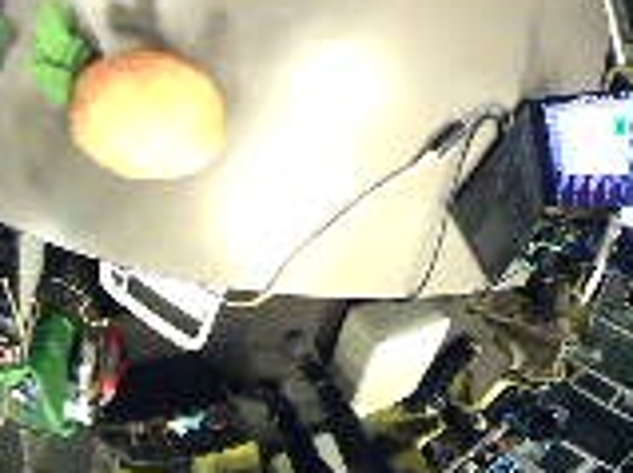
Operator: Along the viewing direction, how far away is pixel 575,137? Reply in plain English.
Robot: The depth of pixel 575,137 is 42.2 centimetres.
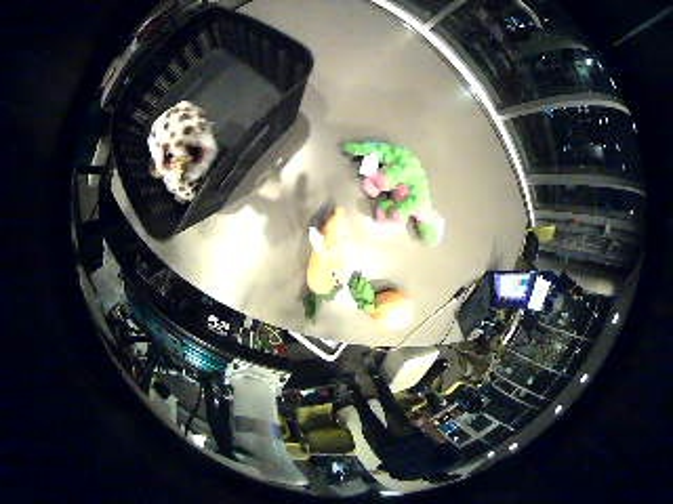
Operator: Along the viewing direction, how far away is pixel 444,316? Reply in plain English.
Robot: The depth of pixel 444,316 is 47.8 centimetres.
